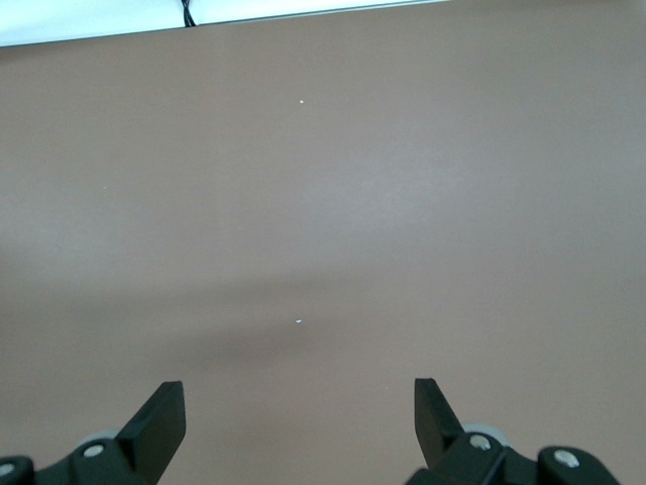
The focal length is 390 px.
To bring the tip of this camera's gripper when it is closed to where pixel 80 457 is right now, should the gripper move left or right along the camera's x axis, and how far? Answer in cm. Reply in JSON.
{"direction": "left", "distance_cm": 5.3}

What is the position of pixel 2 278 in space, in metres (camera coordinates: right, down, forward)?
(-0.521, 0.055, 0.624)

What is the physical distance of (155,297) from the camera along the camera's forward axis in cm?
62.0

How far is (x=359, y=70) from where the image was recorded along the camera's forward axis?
0.60 m

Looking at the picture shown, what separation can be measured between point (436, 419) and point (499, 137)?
573 millimetres

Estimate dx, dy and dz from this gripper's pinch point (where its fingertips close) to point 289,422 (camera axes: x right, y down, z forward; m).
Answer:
(-0.048, 0.227, 0.461)

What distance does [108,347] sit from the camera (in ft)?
2.05

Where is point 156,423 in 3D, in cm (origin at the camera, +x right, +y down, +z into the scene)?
(-5.4, 5.7, 12.4)

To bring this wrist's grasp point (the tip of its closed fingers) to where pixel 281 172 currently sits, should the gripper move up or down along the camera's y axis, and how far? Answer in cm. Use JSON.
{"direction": "up", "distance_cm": 17.1}

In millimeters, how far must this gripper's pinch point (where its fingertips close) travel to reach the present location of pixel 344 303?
453

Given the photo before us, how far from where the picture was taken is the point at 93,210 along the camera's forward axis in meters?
0.62

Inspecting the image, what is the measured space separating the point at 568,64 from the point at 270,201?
502 mm

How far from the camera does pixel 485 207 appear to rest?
60.2 cm

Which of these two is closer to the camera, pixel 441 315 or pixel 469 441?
pixel 469 441

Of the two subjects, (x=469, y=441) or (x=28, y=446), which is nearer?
(x=469, y=441)

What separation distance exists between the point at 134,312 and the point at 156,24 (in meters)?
0.45

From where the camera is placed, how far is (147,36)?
1.973 feet

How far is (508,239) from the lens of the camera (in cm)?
60.3

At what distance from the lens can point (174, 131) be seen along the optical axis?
60.7cm

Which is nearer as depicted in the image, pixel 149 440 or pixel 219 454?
pixel 149 440

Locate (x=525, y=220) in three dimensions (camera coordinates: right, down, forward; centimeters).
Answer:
(30.9, -3.6, 60.1)

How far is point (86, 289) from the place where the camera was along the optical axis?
2.040ft

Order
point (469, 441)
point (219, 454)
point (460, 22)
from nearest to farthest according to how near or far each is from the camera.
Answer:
point (469, 441) → point (460, 22) → point (219, 454)

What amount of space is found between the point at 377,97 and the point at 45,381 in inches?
27.43

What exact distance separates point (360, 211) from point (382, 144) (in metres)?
0.11

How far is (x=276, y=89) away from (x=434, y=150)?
26.1 centimetres

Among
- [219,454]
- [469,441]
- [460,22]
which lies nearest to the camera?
[469,441]
